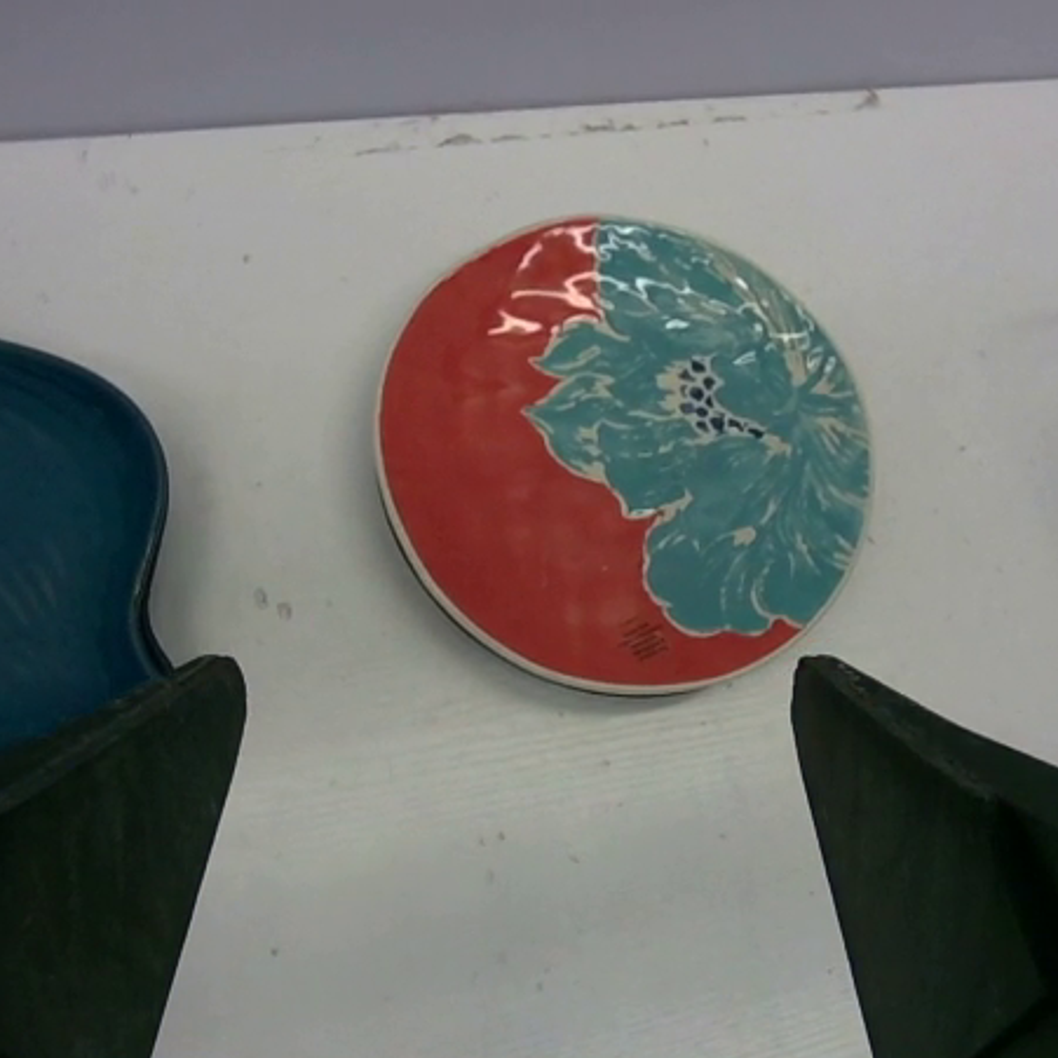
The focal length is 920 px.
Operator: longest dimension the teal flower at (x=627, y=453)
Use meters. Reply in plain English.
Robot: Lengthwise, the teal flower at (x=627, y=453) comes in at around 0.180 m.
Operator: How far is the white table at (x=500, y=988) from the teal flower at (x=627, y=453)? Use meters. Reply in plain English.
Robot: distance from the white table at (x=500, y=988) to the teal flower at (x=627, y=453) is roughly 0.221 m
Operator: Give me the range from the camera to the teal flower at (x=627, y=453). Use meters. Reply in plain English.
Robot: The depth of the teal flower at (x=627, y=453) is 0.394 m.
